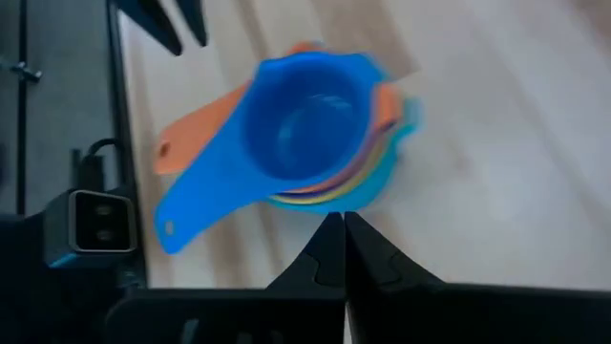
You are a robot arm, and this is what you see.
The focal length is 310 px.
Which one's nearer, pixel [534, 199] or pixel [112, 32]?

Pixel [534, 199].

How far is pixel [211, 213] from where the picture was taken?

Around 6 in.

distance from pixel [206, 186] to pixel [479, 220]?

Around 6 in.

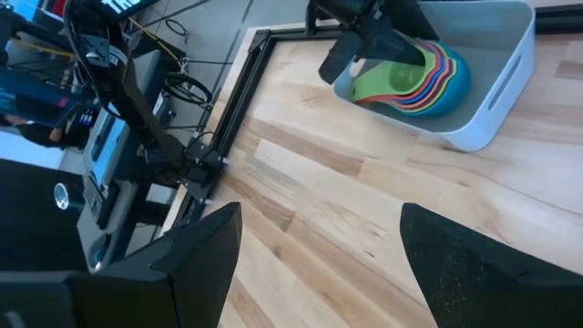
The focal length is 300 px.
Which one's nearer, pixel [311, 129] or pixel [366, 35]?

Pixel [366, 35].

How far is pixel [38, 226] from where the picture was taken?

Around 122 in.

distance from pixel [219, 279] to pixel [219, 162]?

Around 25 in.

